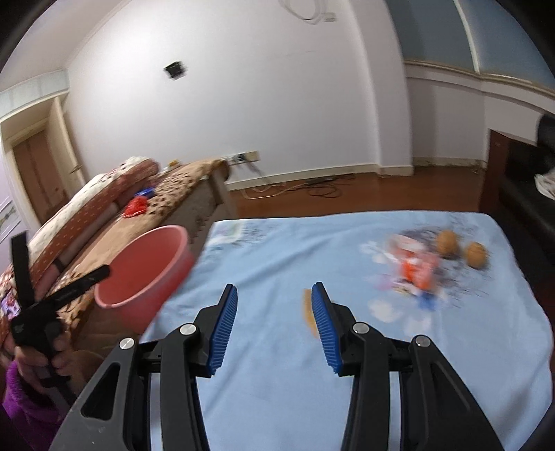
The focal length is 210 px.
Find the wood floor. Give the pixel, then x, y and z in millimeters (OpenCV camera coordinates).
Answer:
[312,187], at (278, -361, 1574)

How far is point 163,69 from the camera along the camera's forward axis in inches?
48.58

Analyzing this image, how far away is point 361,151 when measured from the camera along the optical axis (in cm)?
152.1

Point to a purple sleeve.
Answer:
(21,392)

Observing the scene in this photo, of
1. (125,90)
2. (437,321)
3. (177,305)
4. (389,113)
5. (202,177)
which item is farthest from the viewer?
(125,90)

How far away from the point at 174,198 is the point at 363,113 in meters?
1.442

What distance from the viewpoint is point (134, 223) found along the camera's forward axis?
1.802 feet

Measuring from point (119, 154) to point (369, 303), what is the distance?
8.647ft

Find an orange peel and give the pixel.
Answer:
(308, 312)

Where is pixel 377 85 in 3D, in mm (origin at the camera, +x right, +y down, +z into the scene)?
(699, -1035, 1075)

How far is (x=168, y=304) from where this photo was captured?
26.3cm

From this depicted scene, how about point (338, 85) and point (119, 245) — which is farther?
point (338, 85)

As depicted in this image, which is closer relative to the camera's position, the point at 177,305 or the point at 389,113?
the point at 177,305

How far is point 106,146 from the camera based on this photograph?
174.1 cm

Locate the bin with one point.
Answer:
(146, 267)

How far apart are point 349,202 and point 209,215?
885mm

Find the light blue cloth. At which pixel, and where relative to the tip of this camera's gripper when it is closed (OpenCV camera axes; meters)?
(278,382), offset (0.001, 0.102, 0.039)

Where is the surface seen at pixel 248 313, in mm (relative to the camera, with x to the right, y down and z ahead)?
(-33, 93, 244)

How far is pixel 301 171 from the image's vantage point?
5.597 feet

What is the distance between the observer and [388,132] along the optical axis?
1.272 meters

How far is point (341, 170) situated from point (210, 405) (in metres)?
1.742

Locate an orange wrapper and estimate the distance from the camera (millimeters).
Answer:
[416,271], 196 millimeters

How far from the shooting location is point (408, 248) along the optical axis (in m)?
0.210
